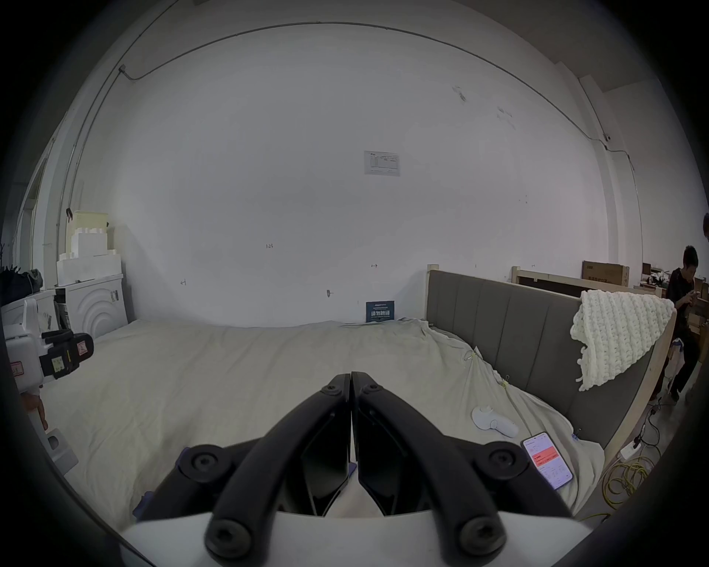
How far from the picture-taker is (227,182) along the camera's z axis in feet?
3.404

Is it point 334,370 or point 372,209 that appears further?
point 372,209

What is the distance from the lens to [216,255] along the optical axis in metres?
1.092

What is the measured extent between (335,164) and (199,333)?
123.2 centimetres

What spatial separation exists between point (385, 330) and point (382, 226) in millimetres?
596

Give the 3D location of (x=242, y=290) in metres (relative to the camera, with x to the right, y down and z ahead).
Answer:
(-0.674, 0.037, 1.141)

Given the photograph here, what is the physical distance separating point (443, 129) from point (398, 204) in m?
0.730

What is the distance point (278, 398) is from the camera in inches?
20.21

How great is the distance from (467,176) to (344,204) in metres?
0.906

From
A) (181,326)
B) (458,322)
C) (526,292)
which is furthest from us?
(181,326)

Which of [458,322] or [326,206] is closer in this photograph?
[458,322]

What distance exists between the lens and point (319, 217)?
1.146 meters

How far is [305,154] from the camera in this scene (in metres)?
1.078

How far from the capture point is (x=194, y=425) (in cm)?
34.2

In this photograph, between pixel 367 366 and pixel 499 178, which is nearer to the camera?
pixel 367 366

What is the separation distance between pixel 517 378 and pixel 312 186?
129.7 cm

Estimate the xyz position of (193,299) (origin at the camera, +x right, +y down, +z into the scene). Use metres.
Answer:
(-1.050, 0.103, 1.102)

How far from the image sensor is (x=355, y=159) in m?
1.119

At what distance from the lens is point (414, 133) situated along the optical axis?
3.709ft

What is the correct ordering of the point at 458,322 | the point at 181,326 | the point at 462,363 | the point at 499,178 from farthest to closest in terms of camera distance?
the point at 499,178
the point at 181,326
the point at 458,322
the point at 462,363

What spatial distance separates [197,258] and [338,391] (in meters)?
1.414

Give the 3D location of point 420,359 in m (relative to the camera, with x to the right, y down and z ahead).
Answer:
(0.237, 0.276, 0.711)

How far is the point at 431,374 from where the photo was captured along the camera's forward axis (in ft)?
2.003
